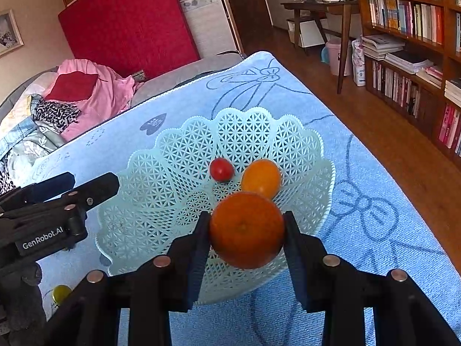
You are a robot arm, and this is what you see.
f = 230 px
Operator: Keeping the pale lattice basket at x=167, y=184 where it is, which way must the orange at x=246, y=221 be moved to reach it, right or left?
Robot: left
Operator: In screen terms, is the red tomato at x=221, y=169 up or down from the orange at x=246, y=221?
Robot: up
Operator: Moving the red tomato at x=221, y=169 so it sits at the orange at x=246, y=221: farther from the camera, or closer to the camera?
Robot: closer
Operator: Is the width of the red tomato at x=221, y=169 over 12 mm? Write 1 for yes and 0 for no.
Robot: 1
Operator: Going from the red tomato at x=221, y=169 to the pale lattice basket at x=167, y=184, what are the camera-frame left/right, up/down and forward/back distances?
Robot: 65 mm to the left, 18 mm down and 17 mm forward
